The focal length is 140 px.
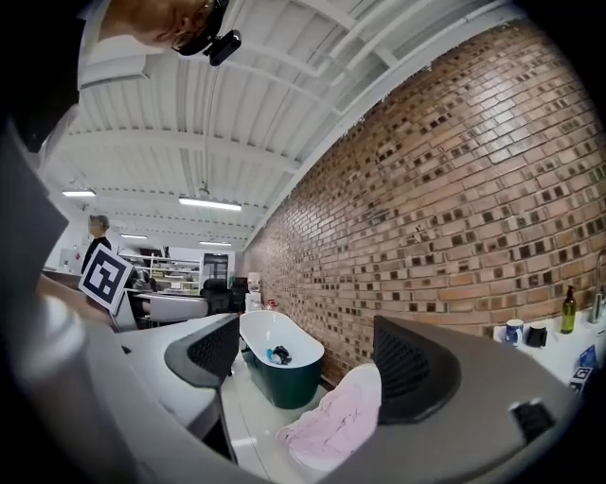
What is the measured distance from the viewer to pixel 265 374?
84.3 centimetres

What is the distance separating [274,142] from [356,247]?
1.772 metres

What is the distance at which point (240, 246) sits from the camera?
5748 mm

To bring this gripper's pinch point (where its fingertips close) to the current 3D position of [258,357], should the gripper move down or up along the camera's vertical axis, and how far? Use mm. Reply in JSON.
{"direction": "down", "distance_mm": 823}

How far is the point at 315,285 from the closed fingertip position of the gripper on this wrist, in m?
1.342

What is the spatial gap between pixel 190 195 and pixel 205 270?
12.000 ft

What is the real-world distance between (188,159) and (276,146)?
1421mm

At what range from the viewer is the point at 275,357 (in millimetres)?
1397

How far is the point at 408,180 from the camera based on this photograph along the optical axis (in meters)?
0.694

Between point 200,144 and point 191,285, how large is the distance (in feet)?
16.723

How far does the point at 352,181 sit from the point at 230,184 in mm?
2389

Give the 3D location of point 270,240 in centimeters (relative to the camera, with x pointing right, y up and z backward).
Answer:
(-70.9, 6.6, -279.9)

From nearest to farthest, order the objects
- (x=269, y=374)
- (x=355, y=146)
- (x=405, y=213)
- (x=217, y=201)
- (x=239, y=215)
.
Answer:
(x=405, y=213)
(x=269, y=374)
(x=355, y=146)
(x=217, y=201)
(x=239, y=215)

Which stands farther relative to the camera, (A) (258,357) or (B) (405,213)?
(A) (258,357)

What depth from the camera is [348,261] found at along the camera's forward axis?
1062 mm

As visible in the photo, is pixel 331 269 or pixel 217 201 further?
pixel 217 201

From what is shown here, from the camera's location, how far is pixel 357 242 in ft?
3.305

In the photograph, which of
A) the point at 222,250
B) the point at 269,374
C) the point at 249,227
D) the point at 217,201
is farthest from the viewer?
the point at 222,250

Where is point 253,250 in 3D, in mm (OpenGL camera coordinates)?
(-1621, -190, -4254)

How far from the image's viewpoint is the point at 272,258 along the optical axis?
2.608 meters

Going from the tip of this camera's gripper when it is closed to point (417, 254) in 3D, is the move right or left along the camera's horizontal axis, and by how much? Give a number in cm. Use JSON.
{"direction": "right", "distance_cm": 59.5}

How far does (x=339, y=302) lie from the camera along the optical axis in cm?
109.6

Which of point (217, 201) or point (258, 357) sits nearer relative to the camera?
point (258, 357)

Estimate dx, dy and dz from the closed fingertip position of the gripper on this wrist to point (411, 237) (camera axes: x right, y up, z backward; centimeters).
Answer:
(58.4, 8.7, -57.3)

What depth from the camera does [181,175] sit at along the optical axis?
76.86 inches

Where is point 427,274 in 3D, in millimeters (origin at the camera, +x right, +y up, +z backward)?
(614, -155, -587)

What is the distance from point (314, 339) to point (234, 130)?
2.598 metres
